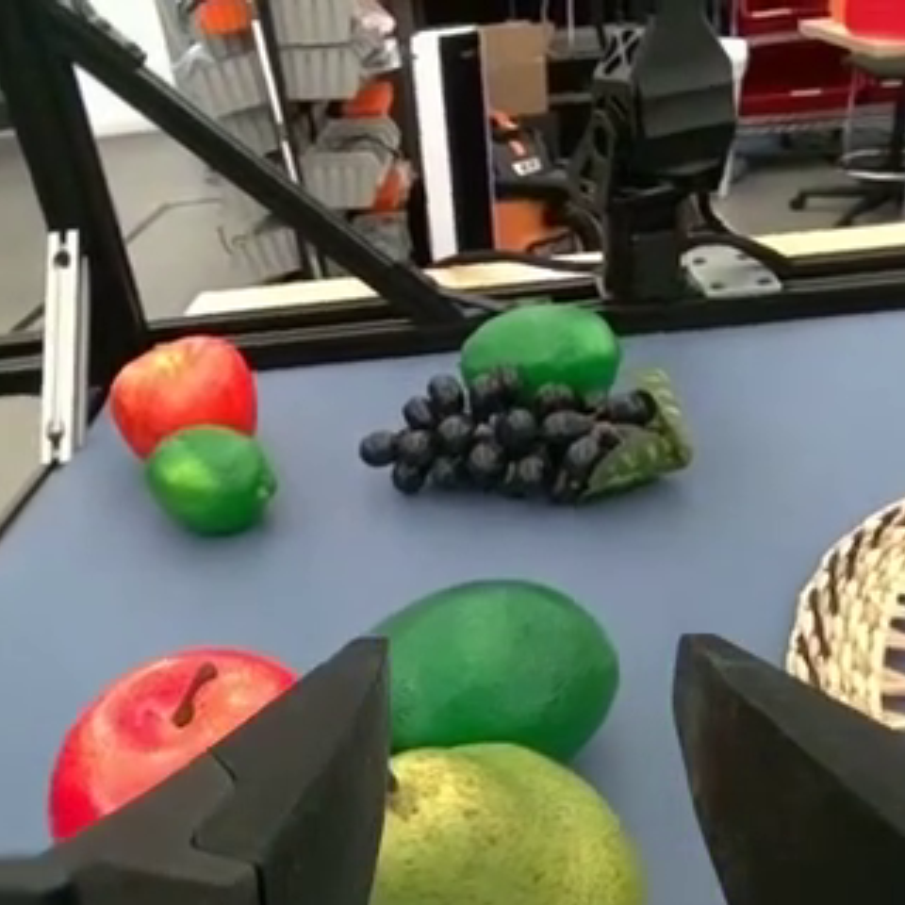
[request] If this picture were rotated 180 degrees, would the pear end up to the left or right of the red apple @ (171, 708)?
[reply] left
[request] Would the red apple mostly fit inside a crop of the image's right half?
[reply] no
[request] To crop the red apple out of the photo while keeping the pear, which edge should you trim from: top or bottom?
[reply] top
